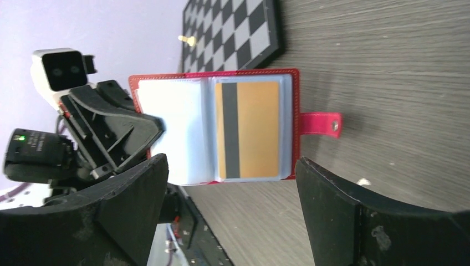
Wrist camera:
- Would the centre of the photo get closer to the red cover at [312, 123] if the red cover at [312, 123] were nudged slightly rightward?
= no
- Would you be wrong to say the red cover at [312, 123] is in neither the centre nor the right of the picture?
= yes
